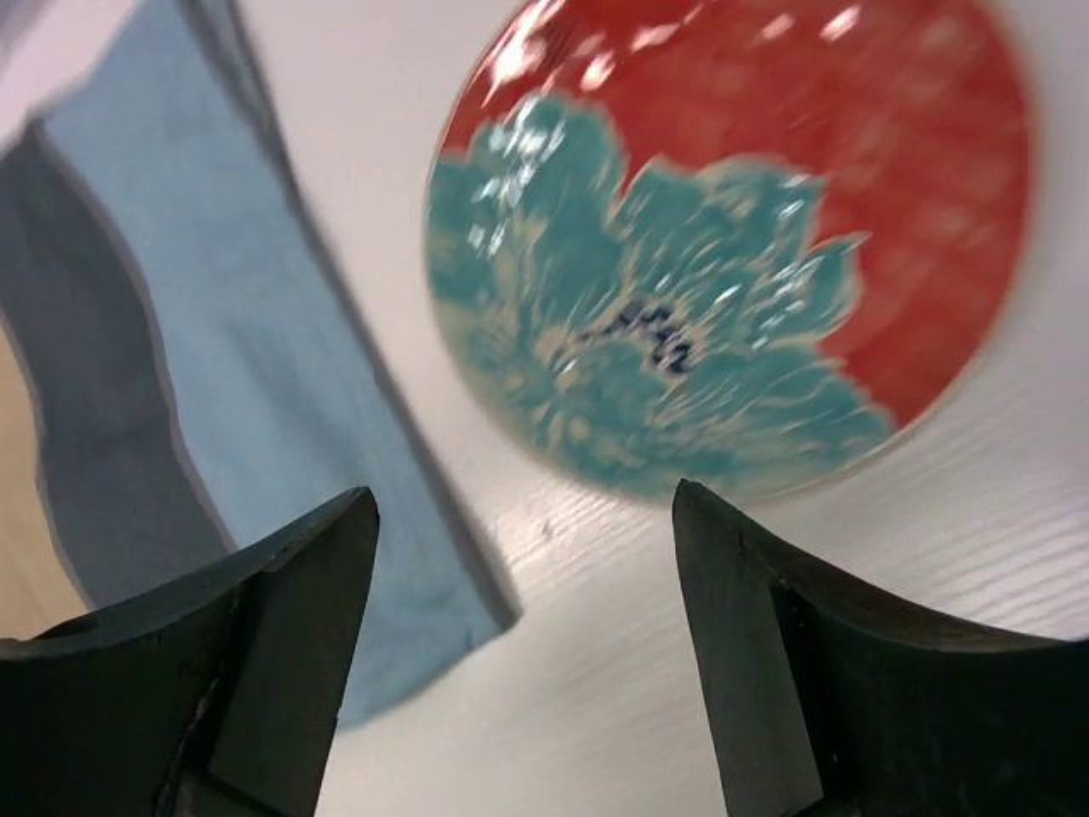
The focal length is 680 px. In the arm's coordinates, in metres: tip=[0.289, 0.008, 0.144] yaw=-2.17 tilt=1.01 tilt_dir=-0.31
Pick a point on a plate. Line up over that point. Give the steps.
Plate: pixel (749, 256)
Spot straight below the gripper: (647, 485)
Error right in the picture ≈ 0.036 m
Error up in the picture ≈ 0.082 m
Picture right, in the arm's axes = (cos(yaw), sin(yaw)) = (cos(-2.17), sin(-2.17)) = (-0.564, -0.826)
Picture up, in the arm's axes = (-sin(yaw), cos(yaw)) = (0.826, -0.564)
Move = error right × picture right + error up × picture up = 0.036 × (-0.564, -0.826) + 0.082 × (0.826, -0.564) = (0.047, -0.076) m
Goal = tip + move = (0.289, 0.008) + (0.047, -0.076) = (0.336, -0.068) m
Distance to move = √(0.047² + (-0.076)²) = 0.089 m
Lined up to begin with (within 0.02 m)? 0.089 ≥ 0.02, so no
